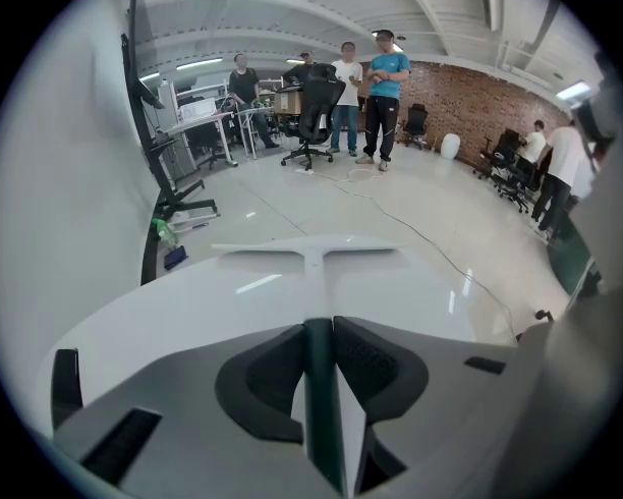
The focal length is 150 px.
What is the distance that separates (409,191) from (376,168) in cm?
62.3

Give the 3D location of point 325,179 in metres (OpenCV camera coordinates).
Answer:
(0.133, -0.684, 1.412)

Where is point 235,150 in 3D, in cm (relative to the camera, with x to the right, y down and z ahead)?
(-169.9, -218.9, 284.3)

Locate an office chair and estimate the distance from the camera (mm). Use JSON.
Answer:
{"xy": [316, 112], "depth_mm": 1239}

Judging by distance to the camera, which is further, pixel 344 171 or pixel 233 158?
pixel 233 158

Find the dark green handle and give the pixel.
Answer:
(318, 373)

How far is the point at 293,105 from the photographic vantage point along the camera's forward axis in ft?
3.73

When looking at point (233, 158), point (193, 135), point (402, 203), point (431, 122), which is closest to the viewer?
point (402, 203)

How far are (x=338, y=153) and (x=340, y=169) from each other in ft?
2.65

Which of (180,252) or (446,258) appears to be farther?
(180,252)

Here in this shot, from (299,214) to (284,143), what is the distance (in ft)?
8.89

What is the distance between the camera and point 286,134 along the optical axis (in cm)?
147.4

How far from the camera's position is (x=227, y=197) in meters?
1.28

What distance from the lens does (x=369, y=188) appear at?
1260 mm

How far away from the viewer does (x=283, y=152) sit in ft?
7.54

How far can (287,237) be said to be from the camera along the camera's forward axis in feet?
2.84

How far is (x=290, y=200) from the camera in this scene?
1163 millimetres

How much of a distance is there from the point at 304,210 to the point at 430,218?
93.5cm

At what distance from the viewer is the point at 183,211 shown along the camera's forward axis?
105.1 centimetres
